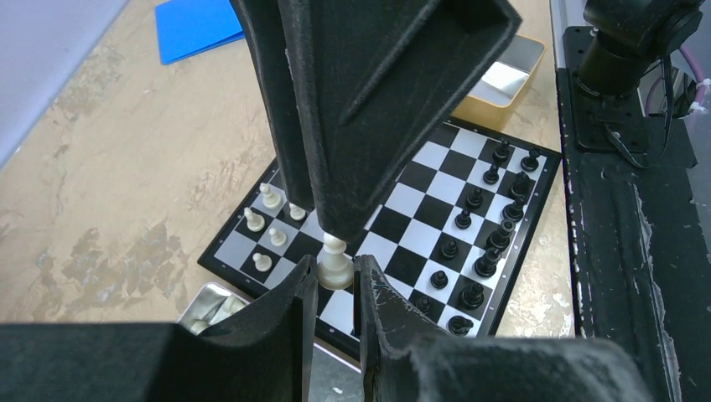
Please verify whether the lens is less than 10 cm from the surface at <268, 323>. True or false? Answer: True
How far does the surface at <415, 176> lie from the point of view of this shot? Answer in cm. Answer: Around 38.5 cm
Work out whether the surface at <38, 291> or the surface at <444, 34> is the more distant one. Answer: The surface at <38, 291>
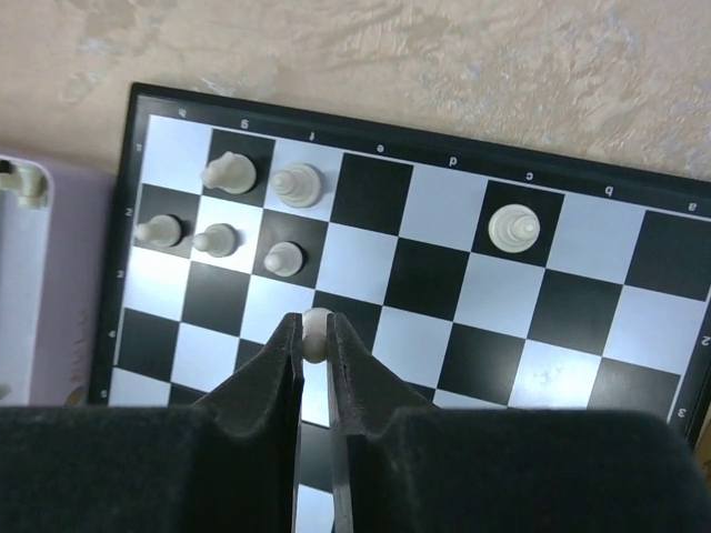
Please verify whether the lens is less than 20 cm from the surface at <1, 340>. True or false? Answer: False
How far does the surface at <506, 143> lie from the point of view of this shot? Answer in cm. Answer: Around 22.3 cm
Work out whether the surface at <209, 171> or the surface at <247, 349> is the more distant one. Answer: The surface at <247, 349>
